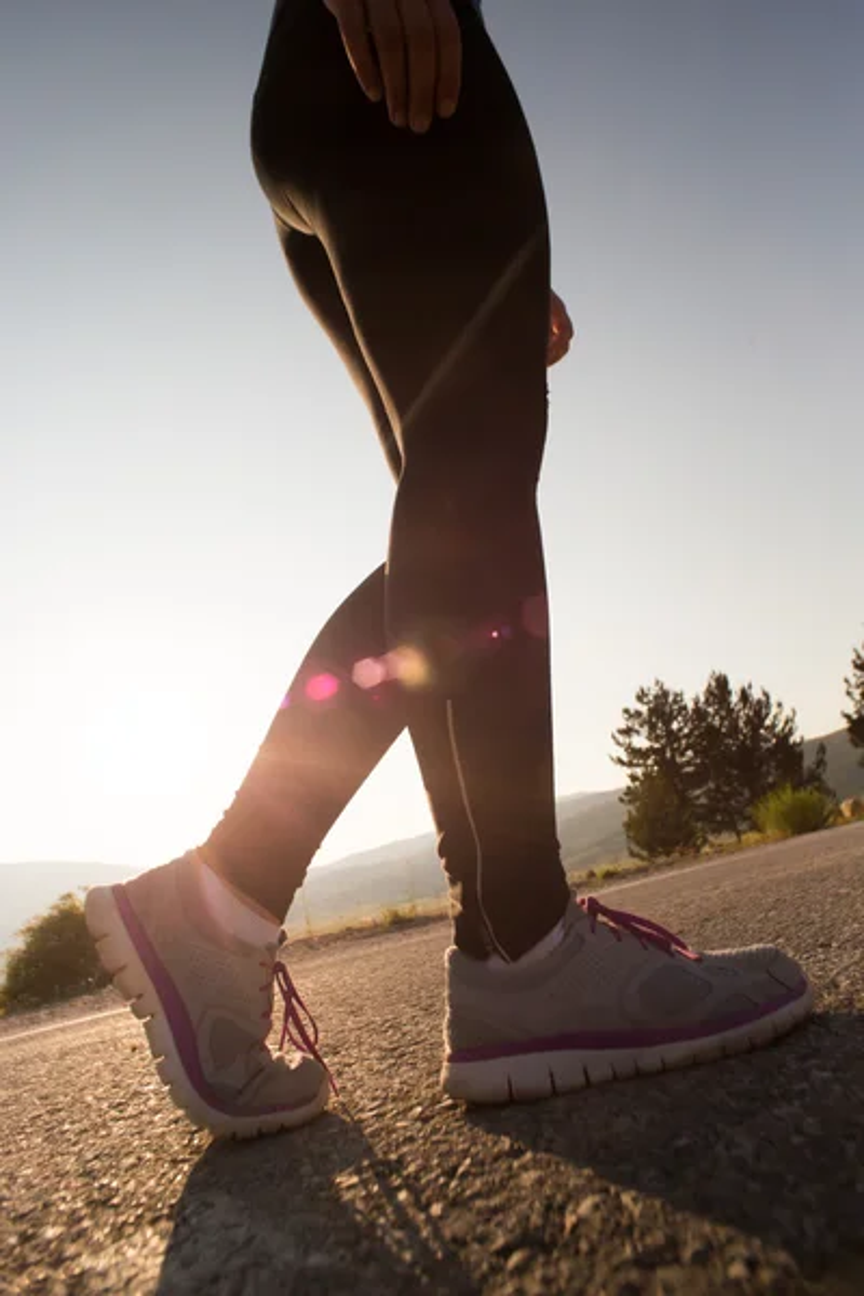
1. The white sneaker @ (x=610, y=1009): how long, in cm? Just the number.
25.3
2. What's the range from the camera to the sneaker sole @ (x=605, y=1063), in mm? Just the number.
658
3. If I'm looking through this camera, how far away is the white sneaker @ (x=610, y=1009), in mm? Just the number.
682
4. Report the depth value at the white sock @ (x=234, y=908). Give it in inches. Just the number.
29.7
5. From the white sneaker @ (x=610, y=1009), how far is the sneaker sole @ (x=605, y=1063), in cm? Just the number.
3.7
